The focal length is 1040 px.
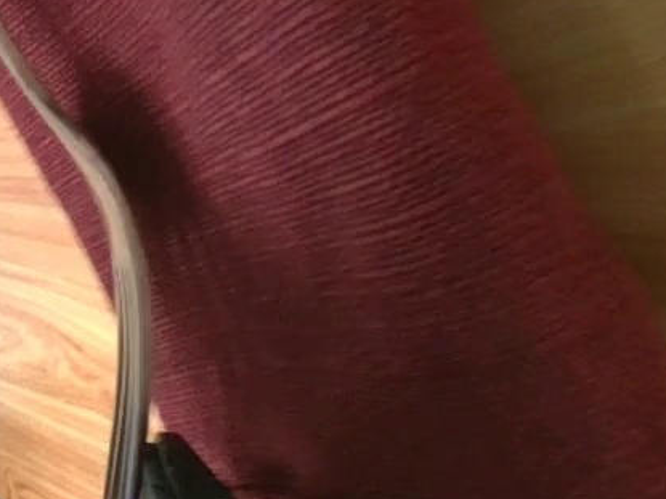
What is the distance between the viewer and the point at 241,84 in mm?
106

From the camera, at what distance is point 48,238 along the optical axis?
22.3 cm

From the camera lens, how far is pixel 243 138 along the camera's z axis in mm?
110

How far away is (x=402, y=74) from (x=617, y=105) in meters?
0.029

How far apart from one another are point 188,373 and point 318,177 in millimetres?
51

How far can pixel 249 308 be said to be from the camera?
0.417 ft

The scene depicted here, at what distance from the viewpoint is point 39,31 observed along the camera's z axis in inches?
5.29

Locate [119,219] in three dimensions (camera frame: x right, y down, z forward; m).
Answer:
(-0.028, -0.004, 0.136)

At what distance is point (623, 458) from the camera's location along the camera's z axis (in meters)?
0.099

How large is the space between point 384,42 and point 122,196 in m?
0.053

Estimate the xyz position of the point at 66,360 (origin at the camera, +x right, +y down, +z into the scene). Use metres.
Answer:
(-0.065, 0.027, 0.248)

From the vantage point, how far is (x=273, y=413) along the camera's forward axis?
0.436ft

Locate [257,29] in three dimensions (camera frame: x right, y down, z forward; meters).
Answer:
(-0.008, -0.021, 0.100)

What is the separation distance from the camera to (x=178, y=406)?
0.152 m

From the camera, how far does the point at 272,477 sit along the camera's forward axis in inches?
5.46
